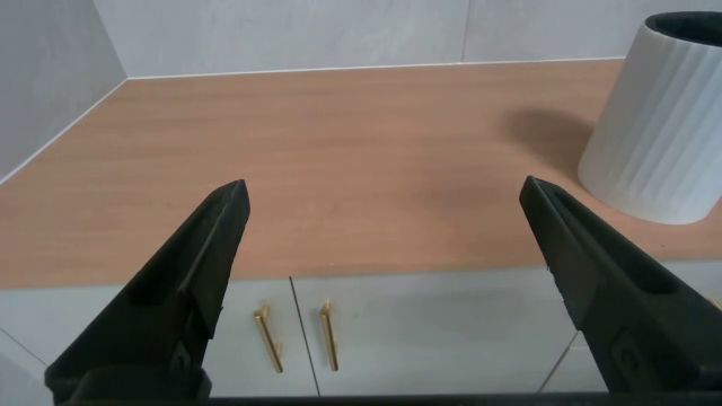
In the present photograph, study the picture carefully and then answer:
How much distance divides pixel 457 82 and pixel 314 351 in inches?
23.82

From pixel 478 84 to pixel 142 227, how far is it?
678 millimetres

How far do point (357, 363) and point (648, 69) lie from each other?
529 millimetres

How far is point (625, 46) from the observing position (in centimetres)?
85.5

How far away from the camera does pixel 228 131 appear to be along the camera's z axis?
63.3cm

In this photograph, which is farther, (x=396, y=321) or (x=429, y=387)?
(x=429, y=387)

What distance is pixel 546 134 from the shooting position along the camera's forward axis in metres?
0.595

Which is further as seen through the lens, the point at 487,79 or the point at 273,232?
the point at 487,79

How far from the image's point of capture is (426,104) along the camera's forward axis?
69.7 centimetres

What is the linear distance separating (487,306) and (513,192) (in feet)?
0.496

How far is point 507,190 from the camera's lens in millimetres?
481

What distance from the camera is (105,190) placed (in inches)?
20.06

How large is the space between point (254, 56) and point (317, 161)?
0.444 metres

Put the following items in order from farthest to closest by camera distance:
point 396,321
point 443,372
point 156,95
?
point 156,95 → point 443,372 → point 396,321

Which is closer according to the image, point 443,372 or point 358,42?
point 443,372

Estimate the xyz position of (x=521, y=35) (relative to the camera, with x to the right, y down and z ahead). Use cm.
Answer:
(37.5, -39.6, 83.3)

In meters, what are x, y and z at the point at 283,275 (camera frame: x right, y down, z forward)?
(-0.079, 0.072, 0.386)

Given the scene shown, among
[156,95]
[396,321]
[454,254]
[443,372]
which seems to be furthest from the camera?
[156,95]

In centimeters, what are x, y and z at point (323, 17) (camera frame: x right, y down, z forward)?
(-7.6, -41.4, 79.2)

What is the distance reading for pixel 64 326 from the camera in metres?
0.452

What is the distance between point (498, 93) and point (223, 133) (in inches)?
21.12

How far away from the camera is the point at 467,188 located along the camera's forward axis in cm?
48.5

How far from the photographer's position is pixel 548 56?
0.869 meters
